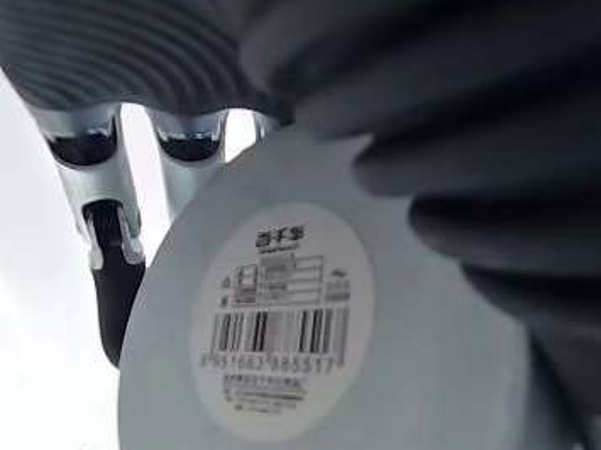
depth reading for the spot at (117, 156)	12.8 cm.
range to the spot at (127, 393)	11.0 cm.
the spot at (495, 427) distance to camera	6.5 cm.
